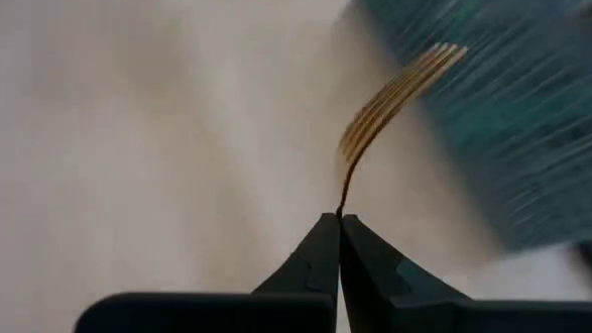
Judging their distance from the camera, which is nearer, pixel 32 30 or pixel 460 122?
pixel 32 30

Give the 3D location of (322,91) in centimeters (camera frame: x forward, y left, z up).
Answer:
(28.3, -2.3, 6.5)

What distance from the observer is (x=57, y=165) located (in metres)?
0.178

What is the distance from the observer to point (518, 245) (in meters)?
0.269

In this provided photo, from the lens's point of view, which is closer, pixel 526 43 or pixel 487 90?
pixel 526 43

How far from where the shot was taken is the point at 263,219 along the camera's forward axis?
0.678 feet

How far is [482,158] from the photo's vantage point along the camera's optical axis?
0.910 ft

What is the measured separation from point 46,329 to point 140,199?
71mm

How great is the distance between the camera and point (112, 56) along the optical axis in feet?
0.730

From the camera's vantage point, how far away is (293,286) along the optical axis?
0.196ft

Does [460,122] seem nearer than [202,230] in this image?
No

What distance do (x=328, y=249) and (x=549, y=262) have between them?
1.036 ft

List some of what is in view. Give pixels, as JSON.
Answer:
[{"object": "gold fork", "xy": [396, 98]}]

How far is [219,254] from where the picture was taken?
0.612ft

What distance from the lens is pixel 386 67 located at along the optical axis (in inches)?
13.23

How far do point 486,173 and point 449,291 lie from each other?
0.845ft

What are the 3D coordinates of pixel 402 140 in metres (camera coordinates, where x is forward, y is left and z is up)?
(0.291, -0.097, 0.023)

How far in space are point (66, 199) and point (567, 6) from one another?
31.7 cm
